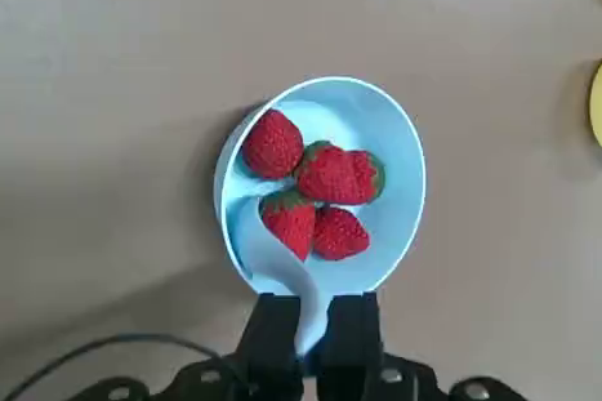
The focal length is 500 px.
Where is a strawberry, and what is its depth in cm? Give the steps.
Pixel: (329, 174)
Edge pixels: (332, 203), (343, 150)
Apparent size = √((343 - 332)² + (203 - 150)²) = 54 px
Actual size ≈ 2.8 cm
Distance from the camera = focal length × actual size / apparent size = 500 × 2.8 / 54 = 25.9 cm
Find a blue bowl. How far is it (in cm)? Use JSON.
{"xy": [411, 214], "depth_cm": 28.7}
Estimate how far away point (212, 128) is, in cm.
25.8
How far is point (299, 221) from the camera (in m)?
0.247
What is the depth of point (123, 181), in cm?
23.4
